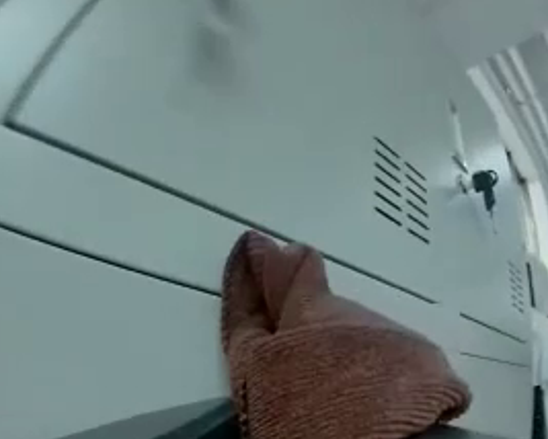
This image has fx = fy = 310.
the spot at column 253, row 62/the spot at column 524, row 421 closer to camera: The spot at column 253, row 62.
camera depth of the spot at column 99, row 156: 9.6cm.
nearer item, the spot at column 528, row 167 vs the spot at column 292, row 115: The spot at column 292, row 115.
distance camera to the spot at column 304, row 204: 14.7cm.
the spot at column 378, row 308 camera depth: 16.0cm.
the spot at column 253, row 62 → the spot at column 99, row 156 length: 9.6cm.
